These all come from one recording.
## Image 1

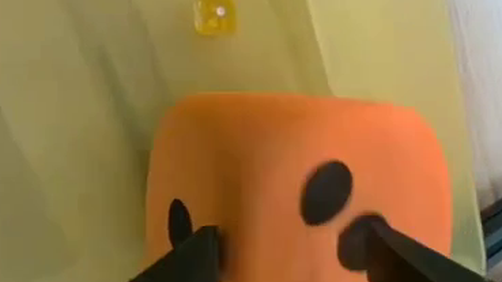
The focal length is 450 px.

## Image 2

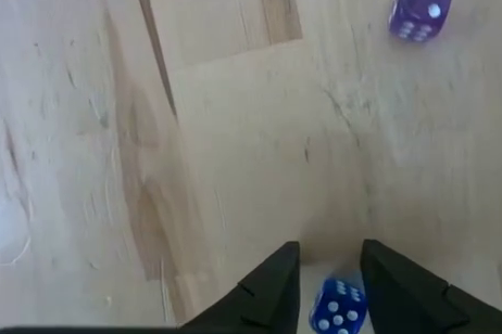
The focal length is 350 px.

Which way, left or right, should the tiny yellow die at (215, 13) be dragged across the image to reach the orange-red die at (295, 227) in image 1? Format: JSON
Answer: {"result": "right"}
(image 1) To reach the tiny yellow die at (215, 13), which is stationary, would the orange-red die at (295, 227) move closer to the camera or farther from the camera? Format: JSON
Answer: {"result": "farther"}
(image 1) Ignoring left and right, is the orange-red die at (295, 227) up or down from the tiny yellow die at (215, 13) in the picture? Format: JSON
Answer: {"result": "down"}
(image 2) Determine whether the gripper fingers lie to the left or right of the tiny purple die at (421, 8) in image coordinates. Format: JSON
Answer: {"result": "left"}
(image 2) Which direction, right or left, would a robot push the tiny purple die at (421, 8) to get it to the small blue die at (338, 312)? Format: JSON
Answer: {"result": "left"}
